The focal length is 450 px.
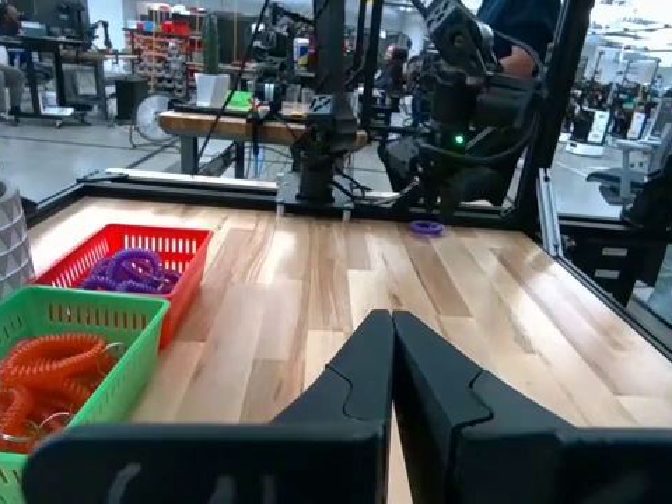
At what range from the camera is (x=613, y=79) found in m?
3.609

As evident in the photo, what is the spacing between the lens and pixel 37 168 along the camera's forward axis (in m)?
2.997

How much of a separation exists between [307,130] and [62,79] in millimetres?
4302

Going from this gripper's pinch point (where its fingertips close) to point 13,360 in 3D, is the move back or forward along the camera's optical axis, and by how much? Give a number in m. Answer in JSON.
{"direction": "forward", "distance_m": 0.179}

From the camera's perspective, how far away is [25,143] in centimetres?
357.7

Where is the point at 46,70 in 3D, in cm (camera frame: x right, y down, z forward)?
(-253.3, -159.1, 407.6)

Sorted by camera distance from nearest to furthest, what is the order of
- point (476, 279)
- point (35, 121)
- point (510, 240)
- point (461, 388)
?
point (461, 388) → point (476, 279) → point (510, 240) → point (35, 121)

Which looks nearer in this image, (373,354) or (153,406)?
(373,354)

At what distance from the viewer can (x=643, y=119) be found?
354.7 centimetres

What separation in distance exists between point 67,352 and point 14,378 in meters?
0.040

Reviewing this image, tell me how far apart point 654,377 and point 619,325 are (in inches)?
3.83

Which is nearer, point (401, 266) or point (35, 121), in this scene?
point (401, 266)

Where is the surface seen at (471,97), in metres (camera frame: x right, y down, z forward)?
(0.173, -0.198, 0.572)

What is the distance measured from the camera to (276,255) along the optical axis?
0.590 meters

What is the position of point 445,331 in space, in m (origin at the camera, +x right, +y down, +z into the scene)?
(0.112, 0.080, 0.455)

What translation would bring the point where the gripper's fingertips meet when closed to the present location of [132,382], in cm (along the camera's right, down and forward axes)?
(-15.3, 6.8, 20.2)

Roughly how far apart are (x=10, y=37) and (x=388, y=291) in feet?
14.937

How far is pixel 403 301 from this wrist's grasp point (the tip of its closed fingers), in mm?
402

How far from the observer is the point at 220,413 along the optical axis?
0.323m

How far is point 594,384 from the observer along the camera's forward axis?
392mm

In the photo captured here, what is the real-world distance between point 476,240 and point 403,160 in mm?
187

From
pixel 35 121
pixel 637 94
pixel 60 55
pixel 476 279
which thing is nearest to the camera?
pixel 476 279

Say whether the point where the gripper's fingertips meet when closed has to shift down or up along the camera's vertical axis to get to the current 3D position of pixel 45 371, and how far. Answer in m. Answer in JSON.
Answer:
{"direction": "down", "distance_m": 0.054}

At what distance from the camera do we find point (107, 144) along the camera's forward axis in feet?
12.402

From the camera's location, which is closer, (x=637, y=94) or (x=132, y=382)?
(x=132, y=382)

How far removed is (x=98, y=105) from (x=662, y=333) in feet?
15.704

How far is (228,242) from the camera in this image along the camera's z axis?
2.026 feet
